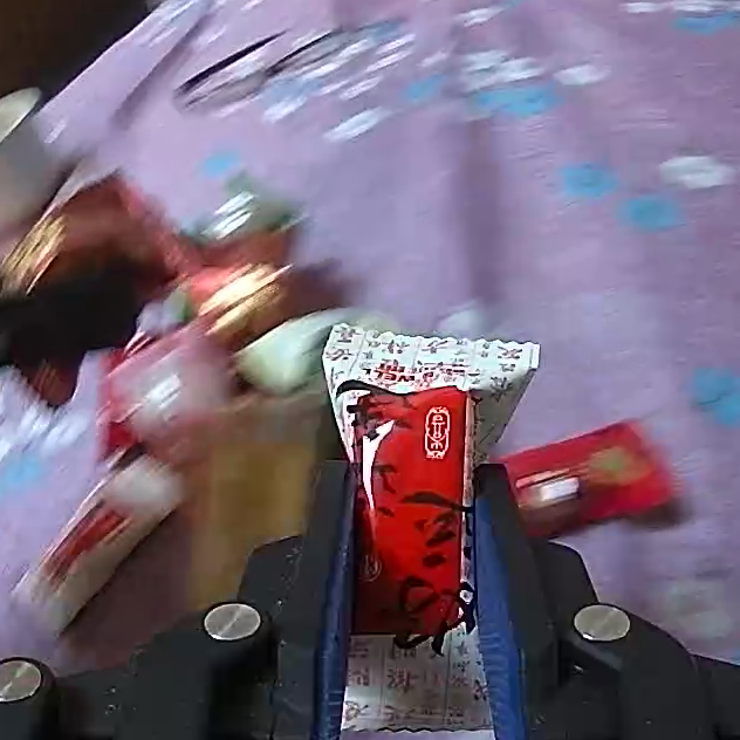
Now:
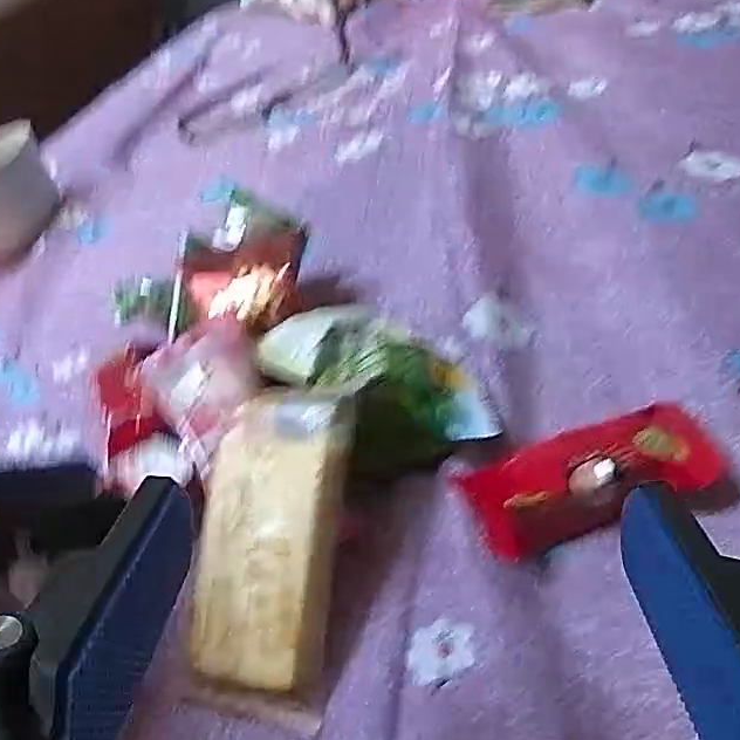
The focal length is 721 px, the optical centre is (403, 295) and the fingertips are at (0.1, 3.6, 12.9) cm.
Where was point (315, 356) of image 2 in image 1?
[299, 365]
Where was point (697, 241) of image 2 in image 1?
[674, 253]
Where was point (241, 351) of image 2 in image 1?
[221, 359]
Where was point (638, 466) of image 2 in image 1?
[591, 484]
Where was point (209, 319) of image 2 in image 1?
[198, 317]
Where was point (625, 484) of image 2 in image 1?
[583, 500]
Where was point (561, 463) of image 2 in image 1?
[524, 478]
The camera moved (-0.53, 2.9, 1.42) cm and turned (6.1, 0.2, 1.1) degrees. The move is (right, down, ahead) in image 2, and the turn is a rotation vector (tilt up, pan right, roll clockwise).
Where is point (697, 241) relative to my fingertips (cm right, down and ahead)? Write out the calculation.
Same point in image 1: (674, 253)
Lens distortion: large, but it has little effect on this depth
With the camera's turn undone = (674, 253) rotated by (-6.1, -0.2, -1.1) degrees = (671, 325)
Shift in y = 325 - 241 = 84 px
Pixels from centre = 325 - 295 = 30 px
Depth = (focal length · move down - pixels from centre · move ahead) / shift = (721 · 2.9 - 30 · 1.42) / 84 = (2090.9 - 42.6) / 84 = 2048.3 / 84 = 24.4 cm
Right of the camera ≈ 10.6 cm
Down from the camera ≈ -1.9 cm
Offset = (right, down, depth) - fingertips = (10.6, -1.9, 24.4) - (0.1, 3.6, 12.9) = (10.5, -5.5, 11.5) cm
Between the fingers? no
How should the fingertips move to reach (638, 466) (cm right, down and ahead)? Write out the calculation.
Same point in image 1: (591, 484)
Lens distortion: large, but it has little effect on this depth
With the camera's turn undone = (591, 484) rotated by (-6.1, -0.2, -1.1) degrees = (599, 565)
Shift in y = 565 - 466 = 99 px
Pixels from centre = 565 - 295 = 270 px
Depth = (focal length · move down - pixels from centre · move ahead) / shift = (721 · 2.9 - 270 · 1.42) / 99 = (2090.9 - 383.4) / 99 = 1707.5 / 99 = 17.2 cm
Right of the camera ≈ 6.0 cm
Down from the camera ≈ 4.4 cm
Offset = (right, down, depth) - fingertips = (6.0, 4.4, 17.2) - (0.1, 3.6, 12.9) = (5.9, 0.8, 4.3) cm
Between the fingers? no
